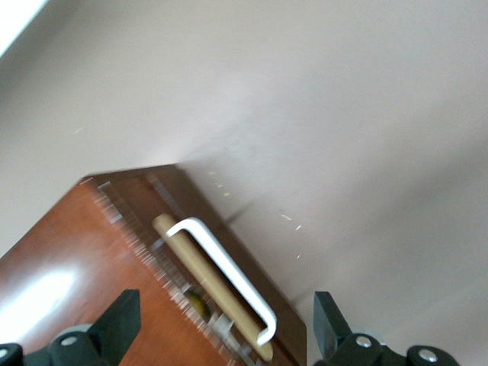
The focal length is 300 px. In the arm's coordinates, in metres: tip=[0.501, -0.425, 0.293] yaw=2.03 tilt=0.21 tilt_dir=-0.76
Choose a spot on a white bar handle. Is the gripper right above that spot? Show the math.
White bar handle: at (225, 271)
Going straight down, the gripper lands at: (279, 194)
Gap right in the image ≈ -0.043 m
Gap up in the image ≈ -0.053 m
Image right, in the arm's axes = (cos(yaw), sin(yaw)) = (cos(2.03), sin(2.03)) = (-0.443, 0.896)
Image up, in the arm's axes = (-sin(yaw), cos(yaw)) = (-0.896, -0.443)
Move = gap right · image right + gap up · image up = -0.043 · (-0.443, 0.896) + (-0.053) · (-0.896, -0.443) = (0.067, -0.015) m
Target = tip + move = (0.501, -0.425) + (0.067, -0.015) = (0.568, -0.440) m
Distance to move = √(0.067² + (-0.015)²) = 0.069 m
Lined up (within 0.02 m)? 0.069 ≥ 0.02, so no
